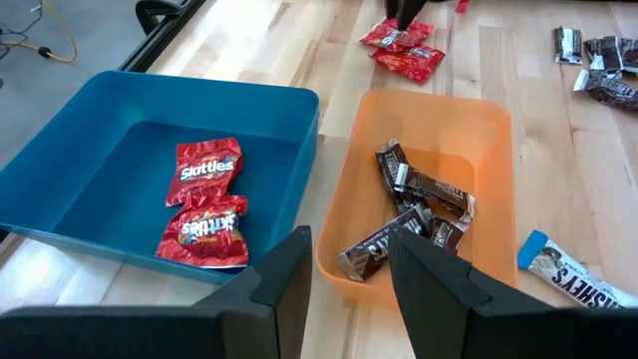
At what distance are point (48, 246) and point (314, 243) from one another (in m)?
0.26

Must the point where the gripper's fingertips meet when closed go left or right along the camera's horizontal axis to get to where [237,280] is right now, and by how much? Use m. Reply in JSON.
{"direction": "left", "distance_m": 0.028}

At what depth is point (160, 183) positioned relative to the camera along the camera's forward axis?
338 mm

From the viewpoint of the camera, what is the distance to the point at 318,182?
1.068ft

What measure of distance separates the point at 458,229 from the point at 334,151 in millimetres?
147

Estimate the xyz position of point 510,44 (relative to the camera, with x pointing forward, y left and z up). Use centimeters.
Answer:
(42.7, -25.2, 18.4)

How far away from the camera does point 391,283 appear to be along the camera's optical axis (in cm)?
26.2

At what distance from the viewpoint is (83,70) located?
1972 millimetres

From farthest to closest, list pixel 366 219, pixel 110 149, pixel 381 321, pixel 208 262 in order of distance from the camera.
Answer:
pixel 110 149 > pixel 366 219 > pixel 208 262 > pixel 381 321

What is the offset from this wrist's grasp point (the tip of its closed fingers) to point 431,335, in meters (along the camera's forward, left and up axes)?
(-0.035, -0.015, -0.016)

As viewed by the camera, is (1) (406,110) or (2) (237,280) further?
(1) (406,110)

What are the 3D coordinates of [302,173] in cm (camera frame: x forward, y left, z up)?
(28.7, 1.7, 0.9)

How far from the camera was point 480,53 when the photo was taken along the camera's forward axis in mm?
421

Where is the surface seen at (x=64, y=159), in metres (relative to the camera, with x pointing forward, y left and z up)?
(0.322, 0.260, 0.024)

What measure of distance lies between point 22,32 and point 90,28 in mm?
497

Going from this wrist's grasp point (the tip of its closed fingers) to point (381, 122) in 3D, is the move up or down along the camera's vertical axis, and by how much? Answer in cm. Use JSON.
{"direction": "up", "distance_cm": 7.9}

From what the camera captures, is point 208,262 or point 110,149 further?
point 110,149

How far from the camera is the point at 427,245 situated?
0.287 feet

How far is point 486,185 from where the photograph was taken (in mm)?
289

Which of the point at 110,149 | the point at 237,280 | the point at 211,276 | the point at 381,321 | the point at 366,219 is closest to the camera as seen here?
the point at 237,280

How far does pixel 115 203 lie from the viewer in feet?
1.07

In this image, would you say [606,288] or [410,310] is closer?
[410,310]

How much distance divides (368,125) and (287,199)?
0.12 metres

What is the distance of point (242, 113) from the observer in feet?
1.14

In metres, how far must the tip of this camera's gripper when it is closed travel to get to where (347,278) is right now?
0.17

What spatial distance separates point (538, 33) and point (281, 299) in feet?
1.75

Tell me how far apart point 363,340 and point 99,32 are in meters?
2.78
